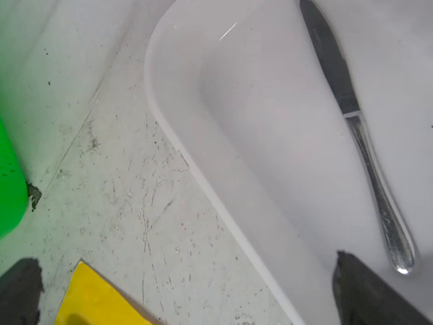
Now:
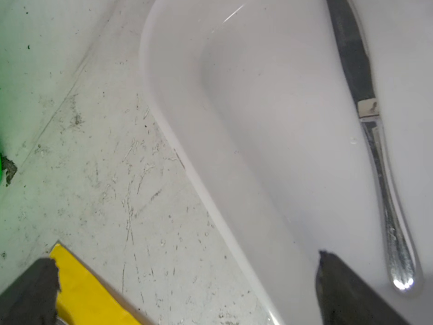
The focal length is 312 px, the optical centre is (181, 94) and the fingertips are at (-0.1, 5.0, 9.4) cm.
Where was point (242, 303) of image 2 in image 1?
[256, 302]
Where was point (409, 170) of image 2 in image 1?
[394, 156]
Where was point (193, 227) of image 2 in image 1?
[205, 232]
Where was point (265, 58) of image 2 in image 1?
[255, 71]
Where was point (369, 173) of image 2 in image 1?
[358, 163]
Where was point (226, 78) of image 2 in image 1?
[223, 92]
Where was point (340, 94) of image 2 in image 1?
[324, 95]
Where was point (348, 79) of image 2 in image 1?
[329, 81]
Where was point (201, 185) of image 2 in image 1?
[211, 191]
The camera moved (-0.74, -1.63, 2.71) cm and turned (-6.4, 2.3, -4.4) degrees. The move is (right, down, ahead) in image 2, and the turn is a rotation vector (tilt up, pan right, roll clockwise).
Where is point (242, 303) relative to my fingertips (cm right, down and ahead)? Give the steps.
Match in image 1: (256, 302)
Lens distortion: small
Corrected for the turn = (256, 302) rotated by (6.4, -2.3, 4.4) degrees = (225, 258)
Parallax in y = 258 - 303 = -45 px
Pixels from centre = 258 - 94 = 164 px
Depth = (focal length * move down - pixels from centre * move ahead) / parallax = (312 * (-1.63) - 164 * 2.71) / (-45) = (-508.56 - 444.44) / (-45) = -953 / (-45) = 21.2 cm
Right of the camera: about 4.1 cm
Down from the camera: about 13.4 cm
From the fingertips = (right, down, depth) - fingertips = (4.1, 13.4, 21.2) - (-0.1, 5.0, 9.4) = (4.2, 8.4, 11.8) cm
Between the fingers? no
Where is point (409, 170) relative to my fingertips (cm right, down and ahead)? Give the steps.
Match in image 1: (394, 156)
Lens distortion: small
Corrected for the turn = (394, 156) rotated by (6.4, -2.3, 4.4) degrees = (369, 134)
Parallax in x = 369 - 409 = -40 px
Pixels from centre = 369 - 181 = 188 px
Depth = (focal length * move right - pixels from centre * move ahead) / parallax = (312 * (-0.74) - 188 * 2.71) / (-40) = (-230.88 - 509.48) / (-40) = -740.36 / (-40) = 18.5 cm
Right of the camera: about 13.6 cm
Down from the camera: about 4.2 cm
From the fingertips = (right, down, depth) - fingertips = (13.6, 4.2, 18.5) - (-0.1, 5.0, 9.4) = (13.7, -0.8, 9.1) cm
Between the fingers? no
